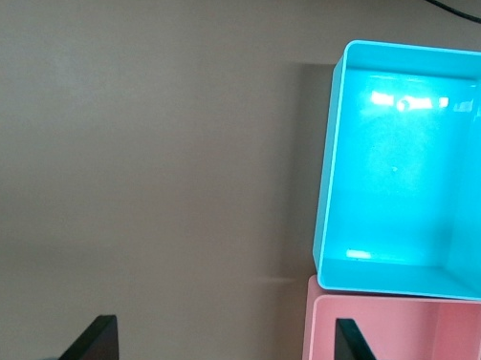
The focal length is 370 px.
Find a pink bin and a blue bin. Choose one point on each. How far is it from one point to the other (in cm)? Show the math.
Pink bin: pixel (430, 335), depth ≈ 61.7 cm
Blue bin: pixel (425, 135), depth ≈ 57.3 cm
Gap in the image plane ≈ 33.2 cm
Depth gap = 61.7 - 57.3 = 4.4 cm
Straight-line distance = √(gap in the image plane² + depth gap²) = √(33.2² + 4.4²) = 33.5 cm
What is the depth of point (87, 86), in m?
0.552
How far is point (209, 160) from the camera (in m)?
0.571
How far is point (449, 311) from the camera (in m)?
0.589
